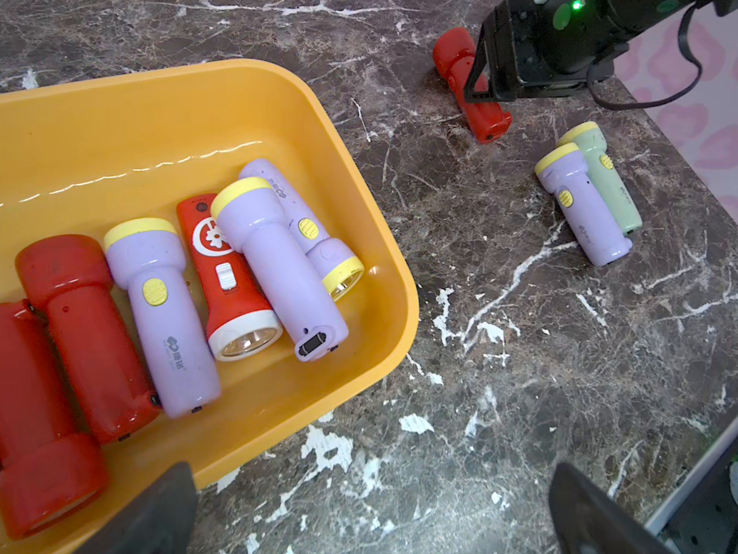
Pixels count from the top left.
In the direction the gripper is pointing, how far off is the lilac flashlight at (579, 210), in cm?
29.0
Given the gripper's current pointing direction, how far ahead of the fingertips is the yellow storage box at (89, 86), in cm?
20.2
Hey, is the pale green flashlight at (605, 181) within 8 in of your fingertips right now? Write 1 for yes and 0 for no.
0
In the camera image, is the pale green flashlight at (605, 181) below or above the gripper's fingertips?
above
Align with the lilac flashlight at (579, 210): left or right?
right
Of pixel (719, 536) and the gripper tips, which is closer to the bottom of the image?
pixel (719, 536)
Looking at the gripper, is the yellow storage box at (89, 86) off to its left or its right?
left
